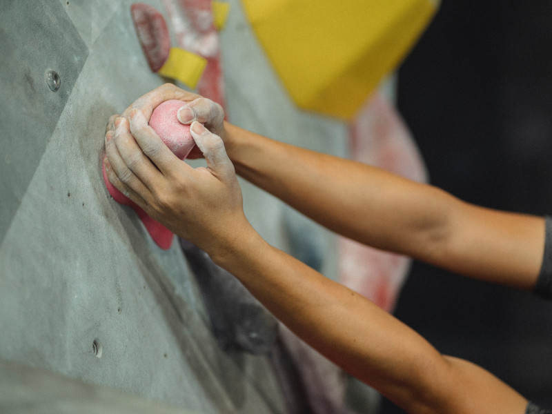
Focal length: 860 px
The estimated depth of the surface at <38, 206> from the camera is 82.3 centimeters.
Comparing how far the surface at <448, 220> and the pink climbing hold seen at <175, 145> are from the camera, the nearer is the pink climbing hold seen at <175, 145>.
The surface at <245, 162> lies at roughly 104.0 centimeters from the camera.
As far as I can tell, the surface at <125, 60> is 99.9 centimeters from the camera.
The direct distance between the pink climbing hold seen at <175, 145> and the surface at <38, 206> works out to 15.1 centimeters.
